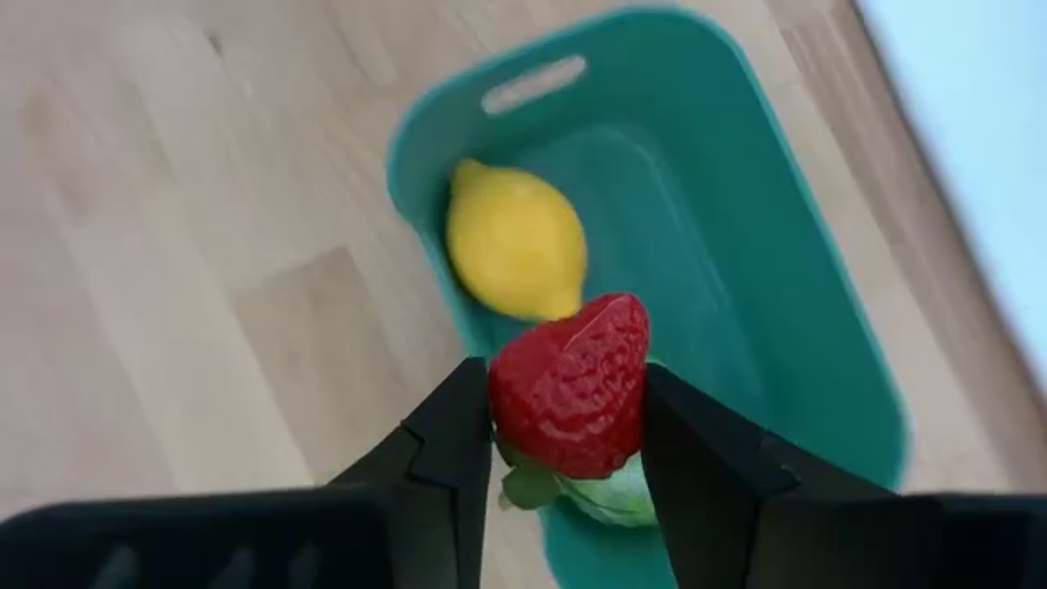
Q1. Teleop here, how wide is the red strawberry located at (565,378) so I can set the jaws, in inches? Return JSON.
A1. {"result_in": 1}

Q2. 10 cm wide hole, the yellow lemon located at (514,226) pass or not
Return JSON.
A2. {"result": true}

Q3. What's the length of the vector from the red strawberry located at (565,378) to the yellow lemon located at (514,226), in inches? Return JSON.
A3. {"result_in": 3}

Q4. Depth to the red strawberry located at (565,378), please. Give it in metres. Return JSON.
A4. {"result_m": 0.09}

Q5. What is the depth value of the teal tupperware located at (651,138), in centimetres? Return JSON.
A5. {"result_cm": 19}

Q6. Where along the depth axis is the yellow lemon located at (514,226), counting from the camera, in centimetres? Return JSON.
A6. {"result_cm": 16}

